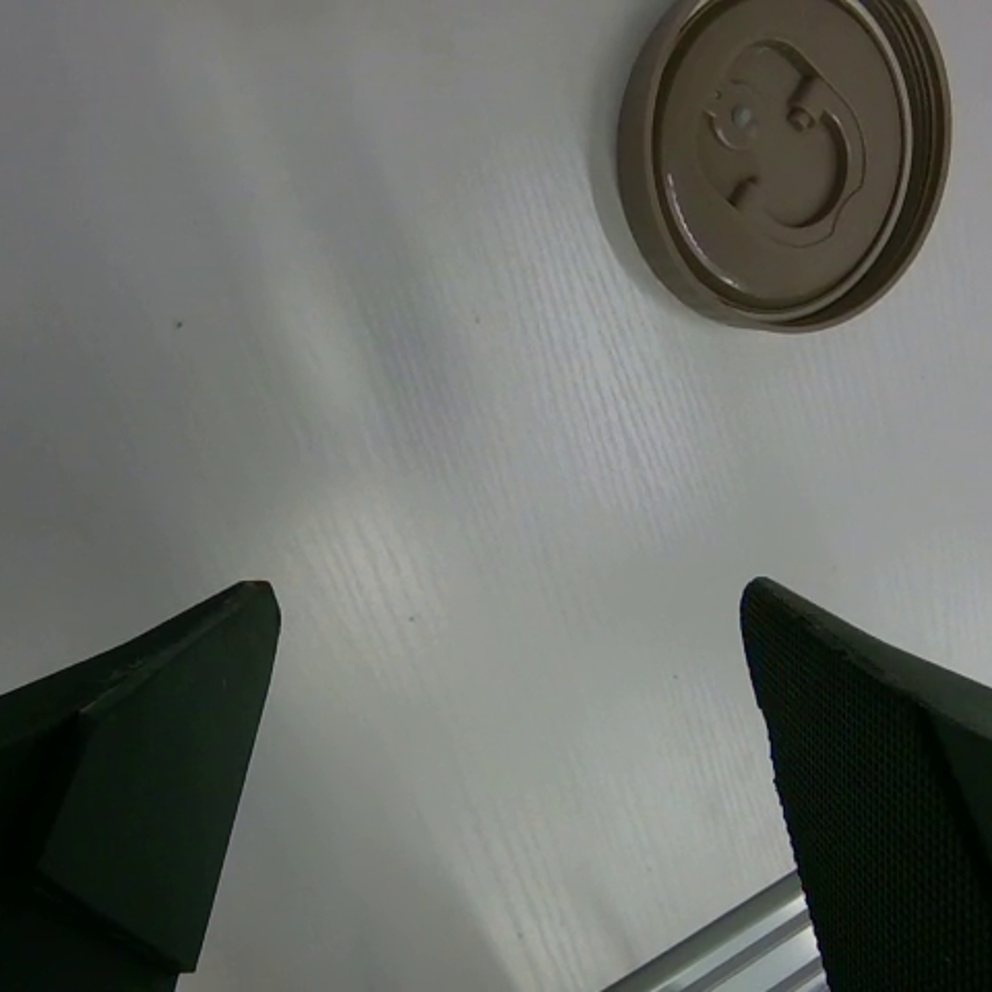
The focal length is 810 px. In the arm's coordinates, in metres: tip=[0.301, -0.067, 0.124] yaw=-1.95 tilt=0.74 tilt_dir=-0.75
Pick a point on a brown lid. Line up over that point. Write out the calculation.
Brown lid: at (786, 122)
Where the gripper would land: (394, 498)
Offset right in the image ≈ 0.132 m
Offset up in the image ≈ 0.118 m
Image right, in the arm's axes = (cos(yaw), sin(yaw)) = (cos(-1.95), sin(-1.95)) = (-0.370, -0.929)
Image up, in the arm's axes = (-sin(yaw), cos(yaw)) = (0.929, -0.370)
Move = offset right × image right + offset up × image up = 0.132 × (-0.370, -0.929) + 0.118 × (0.929, -0.370) = (0.061, -0.166) m
Goal = tip + move = (0.301, -0.067) + (0.061, -0.166) = (0.362, -0.233) m
Length of the move = √(0.061² + (-0.166)²) = 0.177 m
Already lined up (within 0.02 m)? 0.177 ≥ 0.02, so no
